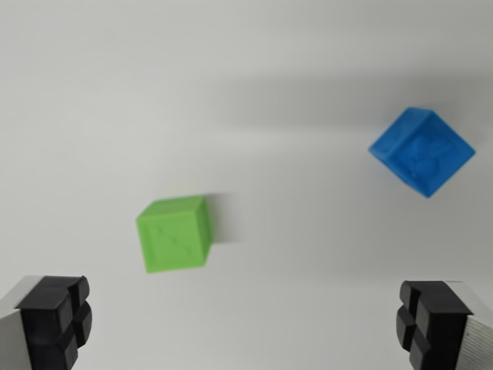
[request] What's the actual width across the blue cube at (x=420, y=146)?
[reply] 69 mm, roughly.
